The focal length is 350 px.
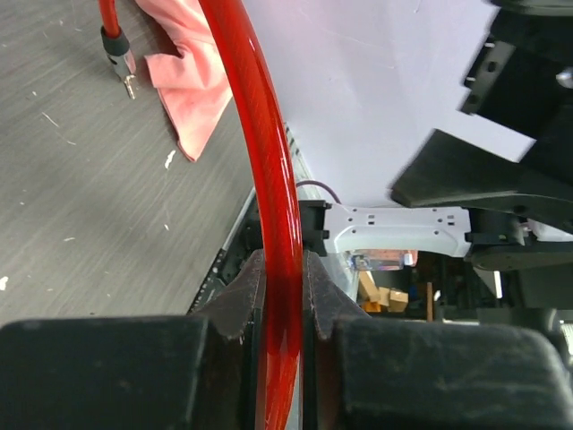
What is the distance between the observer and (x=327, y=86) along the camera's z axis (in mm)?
701

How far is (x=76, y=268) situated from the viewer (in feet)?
1.100

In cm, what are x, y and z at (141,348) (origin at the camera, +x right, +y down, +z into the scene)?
(-1.4, 1.2, 3.3)

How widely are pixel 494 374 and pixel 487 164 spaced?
7.57 inches

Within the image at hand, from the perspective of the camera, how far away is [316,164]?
0.851m

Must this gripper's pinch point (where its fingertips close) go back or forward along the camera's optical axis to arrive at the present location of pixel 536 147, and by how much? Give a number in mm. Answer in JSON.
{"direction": "forward", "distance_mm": 44}

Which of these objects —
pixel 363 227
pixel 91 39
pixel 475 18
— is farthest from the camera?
pixel 475 18

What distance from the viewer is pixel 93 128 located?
0.368m

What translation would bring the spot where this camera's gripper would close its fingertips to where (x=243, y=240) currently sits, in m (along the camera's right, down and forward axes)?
(-0.068, 0.022, 0.428)

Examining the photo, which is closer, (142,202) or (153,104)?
(142,202)

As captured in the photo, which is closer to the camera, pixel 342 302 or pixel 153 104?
pixel 342 302

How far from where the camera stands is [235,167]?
59.7 centimetres

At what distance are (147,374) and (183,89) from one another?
481 mm

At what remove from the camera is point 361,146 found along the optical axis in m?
0.782

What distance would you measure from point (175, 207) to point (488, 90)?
0.376 m

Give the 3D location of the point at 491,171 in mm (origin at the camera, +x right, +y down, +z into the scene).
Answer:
(112, -25, 190)

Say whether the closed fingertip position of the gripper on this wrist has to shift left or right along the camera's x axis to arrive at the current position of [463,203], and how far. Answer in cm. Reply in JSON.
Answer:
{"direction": "right", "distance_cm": 9.3}

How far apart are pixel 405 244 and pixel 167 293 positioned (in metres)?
0.318

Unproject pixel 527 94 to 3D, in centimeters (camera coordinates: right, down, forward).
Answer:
(13.4, -6.8, 19.2)

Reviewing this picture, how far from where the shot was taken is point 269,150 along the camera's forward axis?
0.328ft

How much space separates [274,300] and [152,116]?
1.327 feet

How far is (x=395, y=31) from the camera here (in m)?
0.599

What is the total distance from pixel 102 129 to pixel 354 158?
561 mm

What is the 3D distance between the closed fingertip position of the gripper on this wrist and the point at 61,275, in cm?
27.2

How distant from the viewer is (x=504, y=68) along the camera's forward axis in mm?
190

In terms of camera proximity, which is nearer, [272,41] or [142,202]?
[142,202]

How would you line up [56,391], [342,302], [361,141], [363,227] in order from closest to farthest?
[56,391] < [342,302] < [363,227] < [361,141]
